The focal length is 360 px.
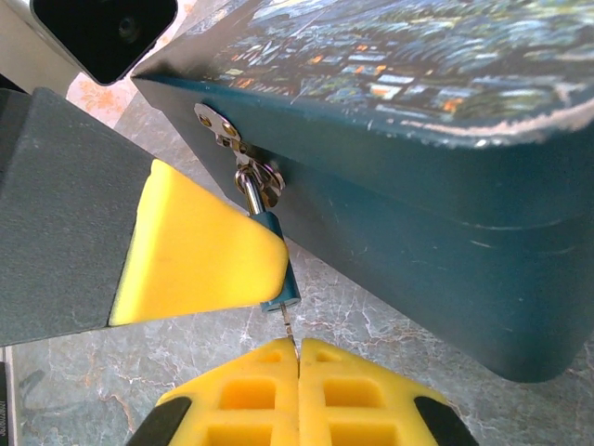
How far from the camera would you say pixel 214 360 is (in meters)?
0.207

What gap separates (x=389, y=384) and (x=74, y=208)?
7.2 cm

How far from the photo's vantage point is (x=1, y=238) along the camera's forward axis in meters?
0.072

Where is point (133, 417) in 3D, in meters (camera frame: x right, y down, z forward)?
(-0.108, 0.127, 0.231)

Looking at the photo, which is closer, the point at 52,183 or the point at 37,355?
the point at 52,183

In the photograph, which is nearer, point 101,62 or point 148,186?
point 148,186

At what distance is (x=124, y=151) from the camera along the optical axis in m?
0.078

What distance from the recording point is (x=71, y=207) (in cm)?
7.4

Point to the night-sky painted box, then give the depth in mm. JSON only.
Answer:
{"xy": [418, 186], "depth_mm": 56}

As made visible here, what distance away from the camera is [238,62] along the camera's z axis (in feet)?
0.311

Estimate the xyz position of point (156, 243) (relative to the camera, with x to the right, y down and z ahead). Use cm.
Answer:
(-3.0, 0.5, 7.5)

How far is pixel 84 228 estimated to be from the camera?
0.074 m

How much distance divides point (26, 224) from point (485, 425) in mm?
141

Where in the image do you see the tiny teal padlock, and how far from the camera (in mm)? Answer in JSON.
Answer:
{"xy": [289, 282], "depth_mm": 96}

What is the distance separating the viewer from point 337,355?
80 mm

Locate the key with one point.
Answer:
[290, 327]

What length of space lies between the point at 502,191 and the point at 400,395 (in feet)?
0.132

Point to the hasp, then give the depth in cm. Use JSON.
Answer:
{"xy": [219, 124], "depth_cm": 9.9}

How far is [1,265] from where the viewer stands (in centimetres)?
7.1

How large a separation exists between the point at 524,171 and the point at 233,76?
70 mm

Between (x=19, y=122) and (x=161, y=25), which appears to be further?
(x=161, y=25)
